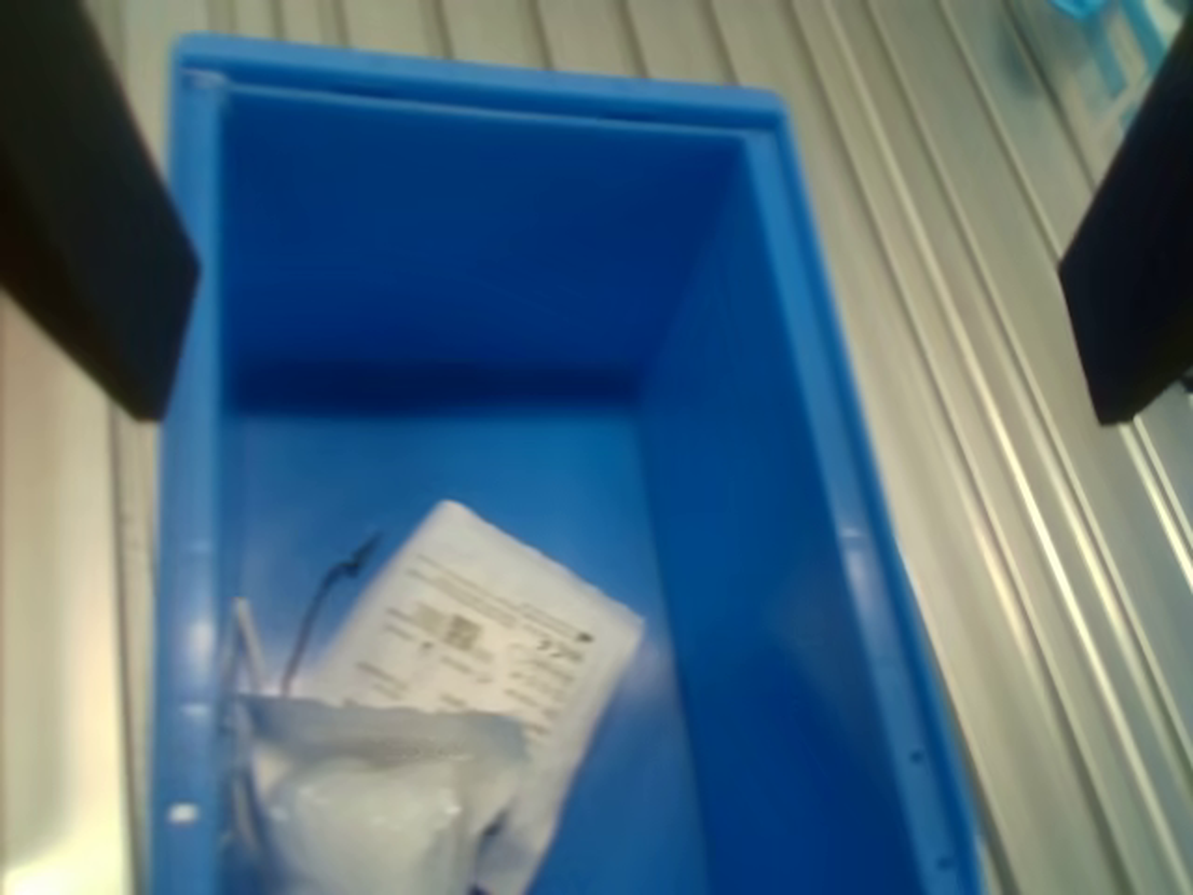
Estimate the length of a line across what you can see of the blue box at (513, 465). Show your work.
Actual size ≈ 14.8 cm
Opposite edges: (162, 464), (873, 467)
Size in the image = √((873 - 162)² + (467 - 464)²) = 711 px
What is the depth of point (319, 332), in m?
0.35
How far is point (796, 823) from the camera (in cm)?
27.1
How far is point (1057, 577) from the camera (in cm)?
40.6
